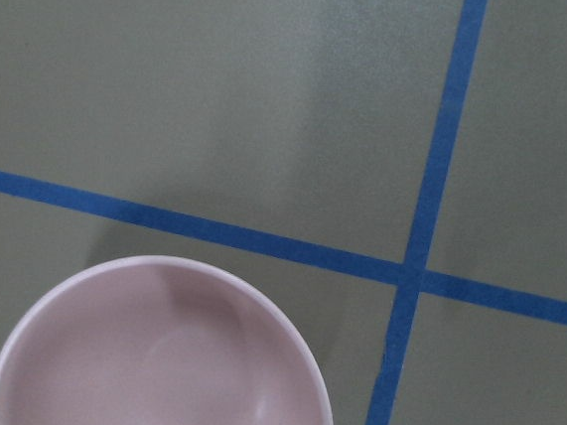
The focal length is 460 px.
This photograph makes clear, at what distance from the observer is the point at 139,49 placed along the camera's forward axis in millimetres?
217

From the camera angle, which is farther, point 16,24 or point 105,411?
point 16,24

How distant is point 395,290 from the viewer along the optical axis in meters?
0.209

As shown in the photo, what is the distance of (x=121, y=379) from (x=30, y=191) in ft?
0.329

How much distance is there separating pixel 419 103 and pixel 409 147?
0.020 m

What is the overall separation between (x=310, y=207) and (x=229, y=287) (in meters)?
0.065

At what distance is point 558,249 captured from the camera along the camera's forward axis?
0.204 meters

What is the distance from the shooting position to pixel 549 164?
0.205 meters

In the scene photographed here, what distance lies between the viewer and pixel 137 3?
218 millimetres

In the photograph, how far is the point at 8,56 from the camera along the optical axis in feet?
0.727

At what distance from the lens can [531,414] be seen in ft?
0.672

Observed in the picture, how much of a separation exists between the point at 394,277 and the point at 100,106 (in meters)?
0.160

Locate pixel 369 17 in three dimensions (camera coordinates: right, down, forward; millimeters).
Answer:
(40, -90, 210)

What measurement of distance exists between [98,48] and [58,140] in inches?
1.91

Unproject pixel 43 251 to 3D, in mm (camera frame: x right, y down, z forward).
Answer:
(-116, 19, 220)

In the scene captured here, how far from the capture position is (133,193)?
217 mm

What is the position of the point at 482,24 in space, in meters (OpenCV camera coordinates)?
(0.090, -0.085, 0.207)

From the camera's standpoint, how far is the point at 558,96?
0.204m

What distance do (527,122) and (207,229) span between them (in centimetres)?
15.3
